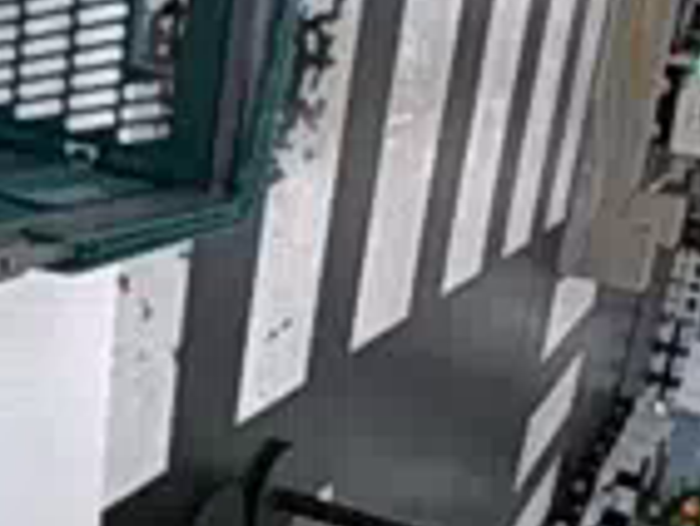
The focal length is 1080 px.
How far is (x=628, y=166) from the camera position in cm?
722.3

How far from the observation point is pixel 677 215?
8230mm

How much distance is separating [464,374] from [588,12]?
6.789 ft

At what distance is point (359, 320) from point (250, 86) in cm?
299.6

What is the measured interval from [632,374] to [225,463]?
11431 millimetres

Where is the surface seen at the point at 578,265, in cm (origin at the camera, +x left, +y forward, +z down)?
(-146.2, 675.7, 1.7)

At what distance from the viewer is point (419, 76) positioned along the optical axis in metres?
3.411

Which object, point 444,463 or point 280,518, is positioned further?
point 444,463

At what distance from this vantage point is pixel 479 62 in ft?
13.104

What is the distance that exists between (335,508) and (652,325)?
457.78 inches

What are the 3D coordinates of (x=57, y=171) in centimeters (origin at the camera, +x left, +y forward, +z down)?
(12.1, 46.7, -3.8)

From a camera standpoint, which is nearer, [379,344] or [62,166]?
[62,166]

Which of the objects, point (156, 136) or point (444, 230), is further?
point (444, 230)

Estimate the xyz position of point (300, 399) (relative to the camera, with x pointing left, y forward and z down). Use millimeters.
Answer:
(134, 3116, 394)

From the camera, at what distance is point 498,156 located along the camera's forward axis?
4596mm

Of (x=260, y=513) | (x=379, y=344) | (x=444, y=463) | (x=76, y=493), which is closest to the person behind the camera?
(x=76, y=493)

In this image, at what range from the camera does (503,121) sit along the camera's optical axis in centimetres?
451.8

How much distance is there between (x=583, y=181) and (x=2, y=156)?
639.9 cm

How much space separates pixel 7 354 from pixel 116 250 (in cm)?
24.8

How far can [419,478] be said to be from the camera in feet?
15.377

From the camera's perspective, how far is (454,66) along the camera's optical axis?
3.717 meters

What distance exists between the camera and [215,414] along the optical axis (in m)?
2.632

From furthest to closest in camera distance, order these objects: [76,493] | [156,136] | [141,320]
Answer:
[141,320] → [76,493] → [156,136]
